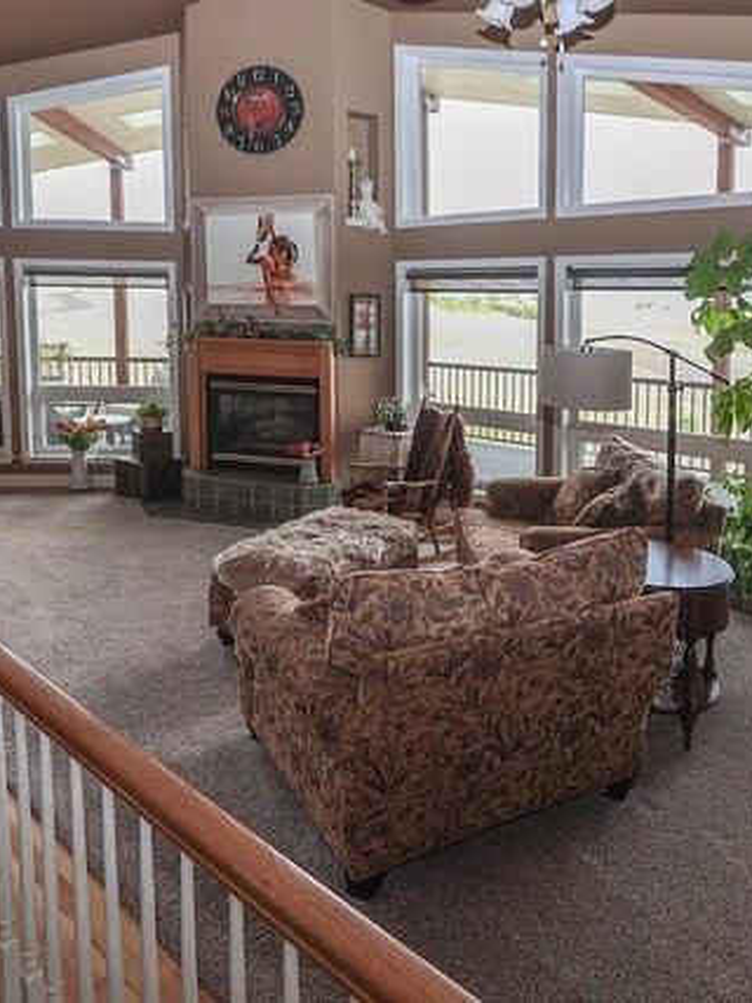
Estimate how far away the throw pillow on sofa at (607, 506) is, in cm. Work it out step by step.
Endpoints: (573, 522), (639, 522)
True size ≈ 33.7 cm
Size in pixels = 639 − 573 = 66 px
Focal length ≈ 1050 px
Distance from the camera = focal length × true size ÷ size in pixels = 1050 × 33.7 ÷ 66 = 536.1 cm
